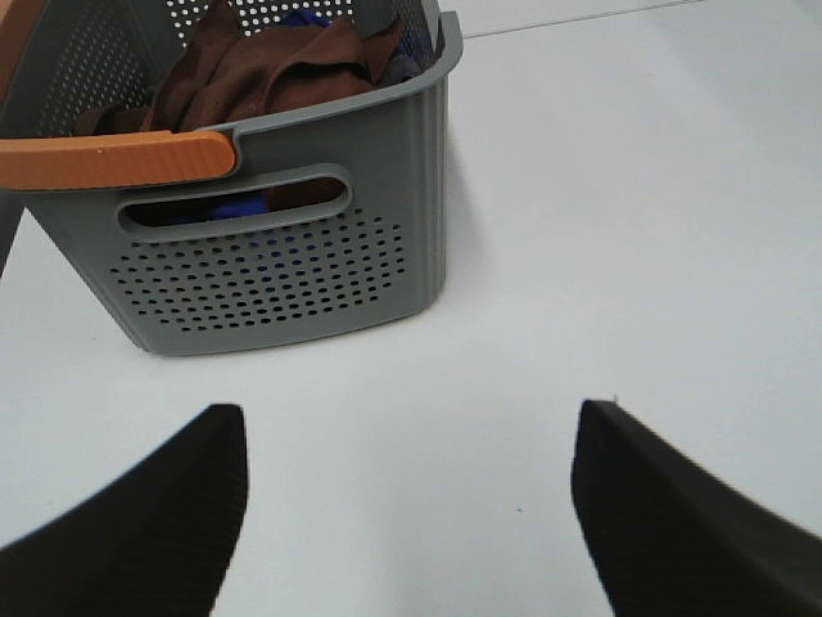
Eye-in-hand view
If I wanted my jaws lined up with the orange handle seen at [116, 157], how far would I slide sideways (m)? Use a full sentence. To line the gripper up with the orange handle seen at [116, 157], it needs to move 0.130 m to the left.
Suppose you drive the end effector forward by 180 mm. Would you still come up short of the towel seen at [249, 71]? yep
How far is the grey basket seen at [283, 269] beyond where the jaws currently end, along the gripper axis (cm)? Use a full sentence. The fingertips would draw even with the grey basket seen at [283, 269] after a forward move of 25.6 cm.
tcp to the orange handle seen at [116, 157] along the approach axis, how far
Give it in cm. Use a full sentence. The approach-axis offset between the TCP and the orange handle seen at [116, 157] is 19.1 cm.
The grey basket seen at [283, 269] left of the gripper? yep
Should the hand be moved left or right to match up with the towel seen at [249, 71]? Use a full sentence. With the gripper as reference, the towel seen at [249, 71] sits to the left.
